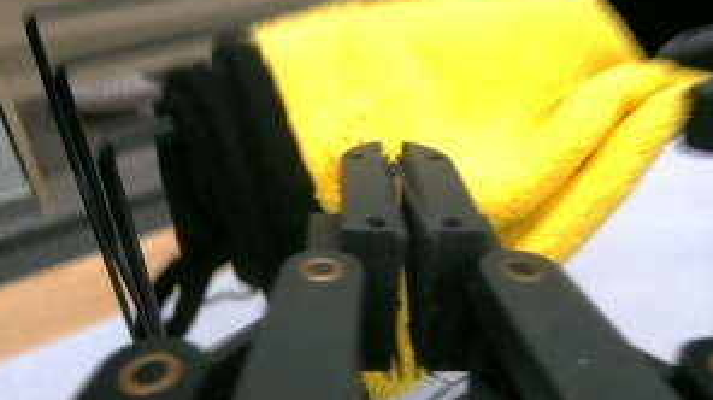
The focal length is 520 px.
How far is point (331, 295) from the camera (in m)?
0.06
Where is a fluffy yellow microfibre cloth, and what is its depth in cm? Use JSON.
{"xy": [495, 71], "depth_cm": 17.7}
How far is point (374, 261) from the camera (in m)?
0.08
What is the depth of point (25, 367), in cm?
36.0
